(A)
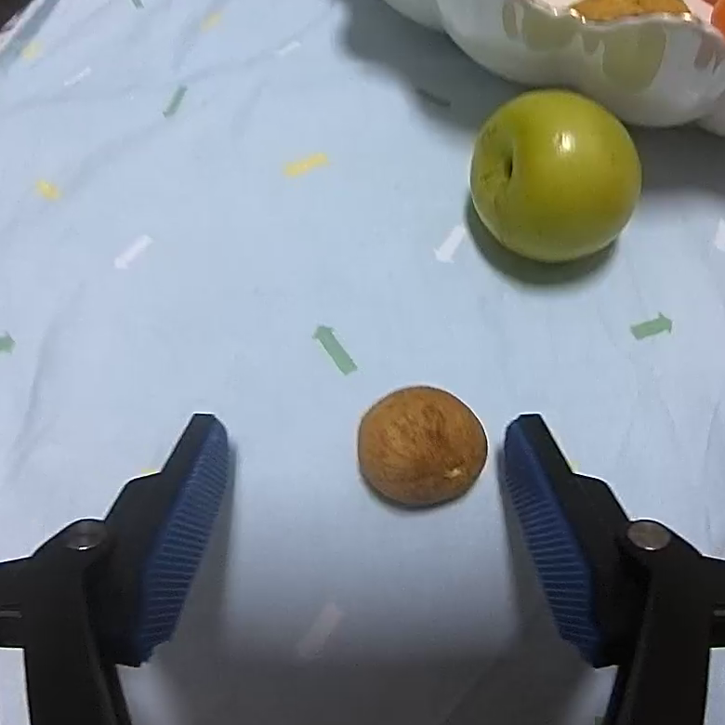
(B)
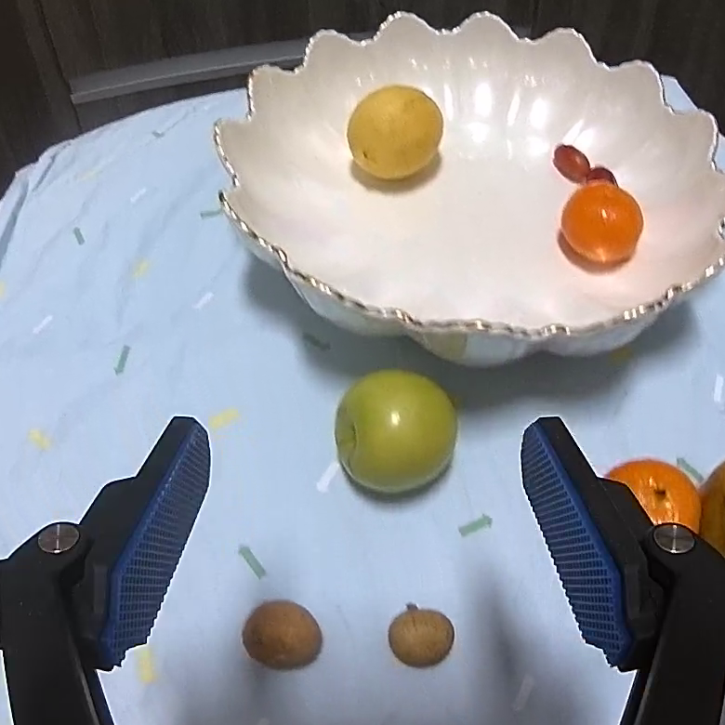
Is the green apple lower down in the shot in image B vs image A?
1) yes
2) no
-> 1) yes
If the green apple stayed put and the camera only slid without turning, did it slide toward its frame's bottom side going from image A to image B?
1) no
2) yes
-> 1) no
